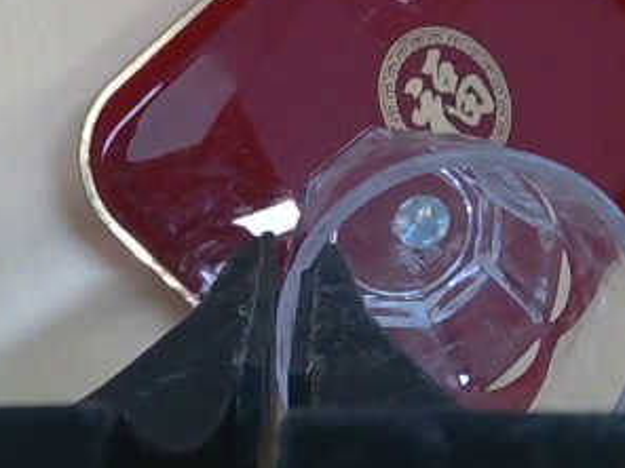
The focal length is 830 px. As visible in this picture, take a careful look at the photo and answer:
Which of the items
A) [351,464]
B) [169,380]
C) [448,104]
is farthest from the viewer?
[448,104]

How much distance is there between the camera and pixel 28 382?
0.739ft

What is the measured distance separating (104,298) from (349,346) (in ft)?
0.503

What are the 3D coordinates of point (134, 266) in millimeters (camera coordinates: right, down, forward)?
(-51, 9, 240)

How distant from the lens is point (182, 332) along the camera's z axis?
0.335ft

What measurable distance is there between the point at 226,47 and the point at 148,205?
57 millimetres

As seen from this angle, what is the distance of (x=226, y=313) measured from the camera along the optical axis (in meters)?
0.107

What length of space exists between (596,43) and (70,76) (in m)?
0.203

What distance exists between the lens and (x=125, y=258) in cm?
24.0

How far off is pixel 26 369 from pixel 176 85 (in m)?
0.092

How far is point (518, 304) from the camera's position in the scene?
0.569ft

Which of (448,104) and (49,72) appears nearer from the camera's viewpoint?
(49,72)

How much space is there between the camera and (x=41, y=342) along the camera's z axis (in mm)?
228

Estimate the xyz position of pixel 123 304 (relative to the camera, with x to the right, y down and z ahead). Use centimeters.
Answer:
(-5.3, 2.0, 23.8)

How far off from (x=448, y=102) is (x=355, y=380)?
0.216m

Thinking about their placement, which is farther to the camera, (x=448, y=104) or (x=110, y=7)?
(x=448, y=104)

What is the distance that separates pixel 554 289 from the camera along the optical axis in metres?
0.172

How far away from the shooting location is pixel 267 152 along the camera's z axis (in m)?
0.258

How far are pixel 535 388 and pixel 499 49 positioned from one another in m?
0.166

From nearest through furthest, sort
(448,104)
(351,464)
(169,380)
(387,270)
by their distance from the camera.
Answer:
(351,464)
(169,380)
(387,270)
(448,104)

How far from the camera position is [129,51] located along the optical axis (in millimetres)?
247

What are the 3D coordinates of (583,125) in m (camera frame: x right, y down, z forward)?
(0.104, -0.042, 0.312)

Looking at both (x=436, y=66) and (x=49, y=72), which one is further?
(x=436, y=66)
